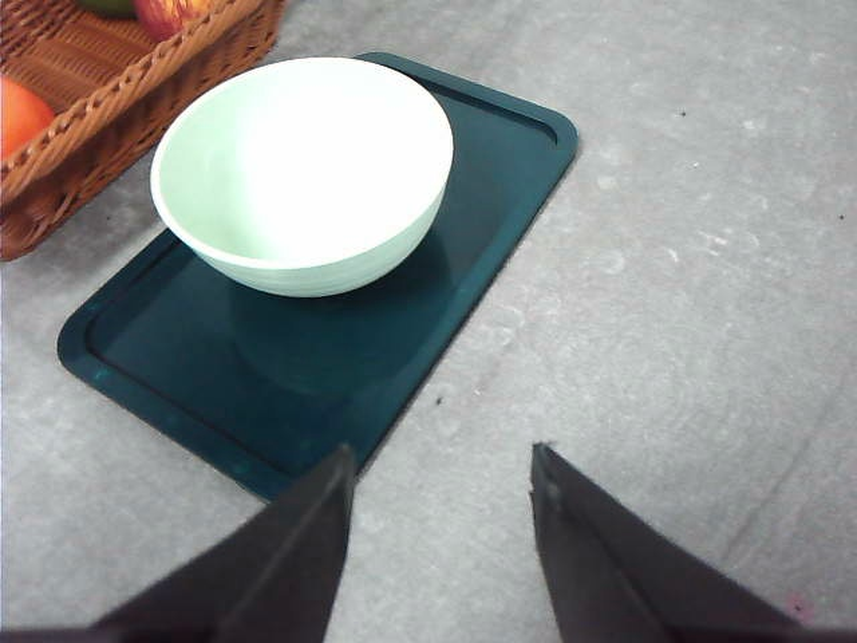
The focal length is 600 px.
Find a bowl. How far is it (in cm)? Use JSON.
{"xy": [301, 174], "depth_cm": 32.0}
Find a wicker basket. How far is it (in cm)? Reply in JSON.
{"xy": [117, 86], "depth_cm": 29.7}
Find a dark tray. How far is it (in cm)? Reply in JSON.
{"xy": [257, 381], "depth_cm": 27.6}
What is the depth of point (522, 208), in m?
0.324
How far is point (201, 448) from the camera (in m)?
0.256
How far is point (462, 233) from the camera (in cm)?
32.0
